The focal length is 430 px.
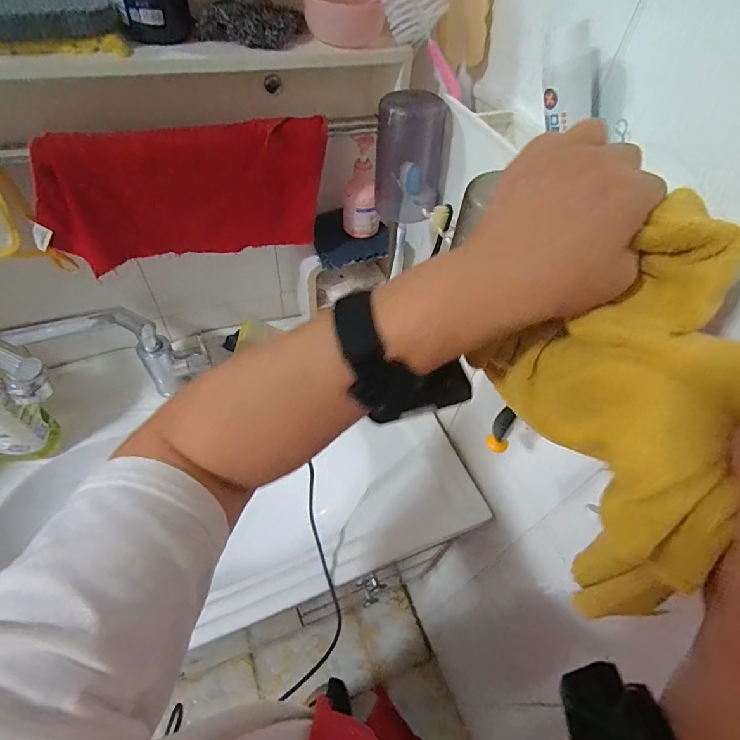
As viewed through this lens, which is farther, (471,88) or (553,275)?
(471,88)

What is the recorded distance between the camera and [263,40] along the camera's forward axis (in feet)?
1.329

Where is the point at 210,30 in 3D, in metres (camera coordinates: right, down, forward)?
(-0.148, -0.315, 0.396)

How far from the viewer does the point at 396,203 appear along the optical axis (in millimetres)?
491

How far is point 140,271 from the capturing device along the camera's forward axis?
2.084 feet

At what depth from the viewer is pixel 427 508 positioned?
2.113 feet

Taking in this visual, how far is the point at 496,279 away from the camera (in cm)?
21.1

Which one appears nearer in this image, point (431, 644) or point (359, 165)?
point (359, 165)

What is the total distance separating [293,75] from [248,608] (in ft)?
2.166

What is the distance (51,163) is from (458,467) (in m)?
0.632

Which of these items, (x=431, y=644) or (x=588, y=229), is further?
(x=431, y=644)

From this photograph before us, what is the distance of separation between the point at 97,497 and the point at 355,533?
1.512 ft

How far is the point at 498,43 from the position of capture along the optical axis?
408 mm

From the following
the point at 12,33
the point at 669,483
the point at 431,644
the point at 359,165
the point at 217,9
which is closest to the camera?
the point at 669,483

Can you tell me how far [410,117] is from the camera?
16.63 inches

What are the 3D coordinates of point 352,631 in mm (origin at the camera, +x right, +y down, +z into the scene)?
(-49, 742, 1211)

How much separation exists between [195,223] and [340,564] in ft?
1.590

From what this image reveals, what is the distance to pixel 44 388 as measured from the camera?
1.593 ft

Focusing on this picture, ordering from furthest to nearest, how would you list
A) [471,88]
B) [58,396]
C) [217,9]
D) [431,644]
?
[431,644] > [58,396] > [471,88] > [217,9]

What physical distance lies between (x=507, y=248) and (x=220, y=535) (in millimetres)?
212

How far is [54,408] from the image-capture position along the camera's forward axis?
0.687 m

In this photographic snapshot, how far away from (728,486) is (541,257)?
0.397 ft

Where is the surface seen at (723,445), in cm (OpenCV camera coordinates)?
(14.2, 3.0, 17.1)
